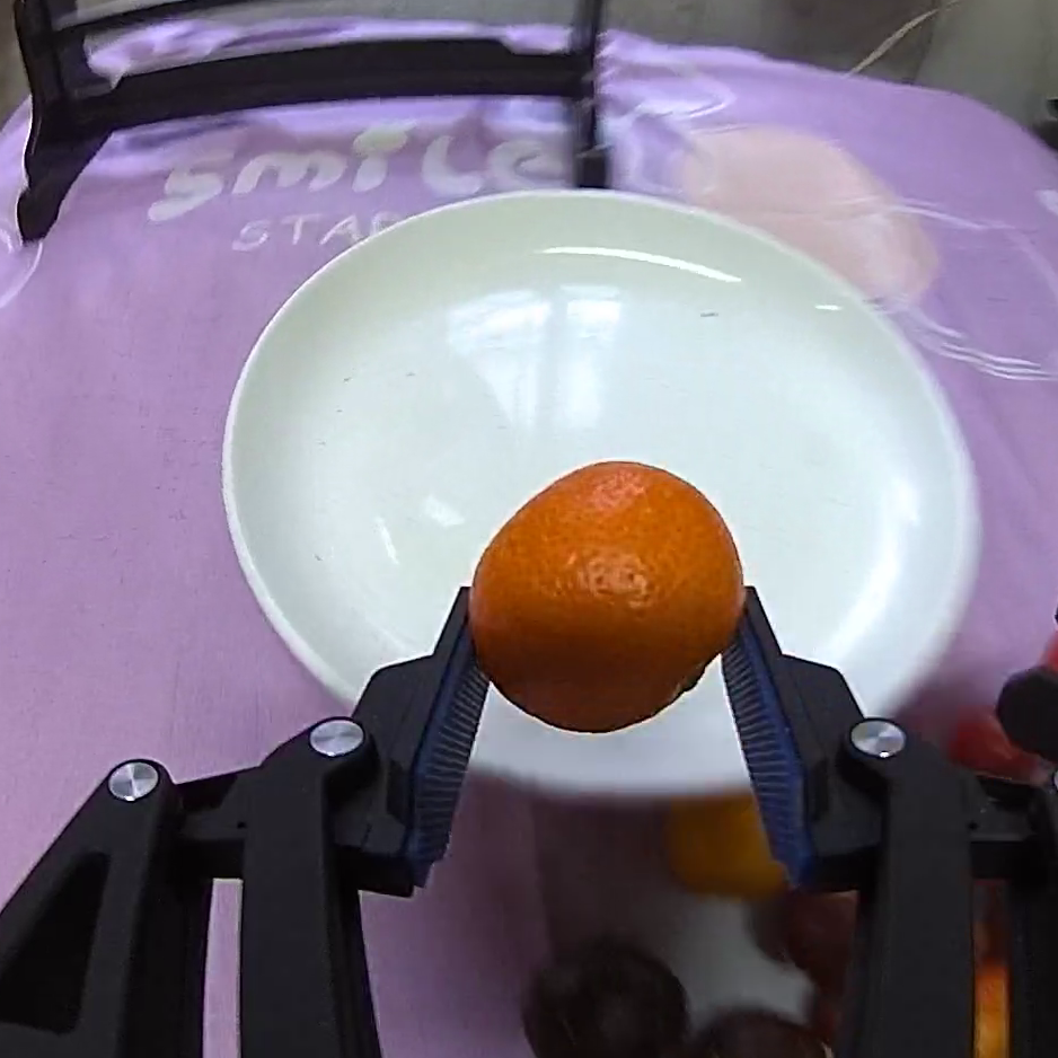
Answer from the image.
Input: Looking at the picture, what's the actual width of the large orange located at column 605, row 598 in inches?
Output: ~1.7 inches
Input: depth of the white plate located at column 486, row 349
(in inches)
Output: ~10.8 inches
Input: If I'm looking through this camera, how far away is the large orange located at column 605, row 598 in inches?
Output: ~3.7 inches
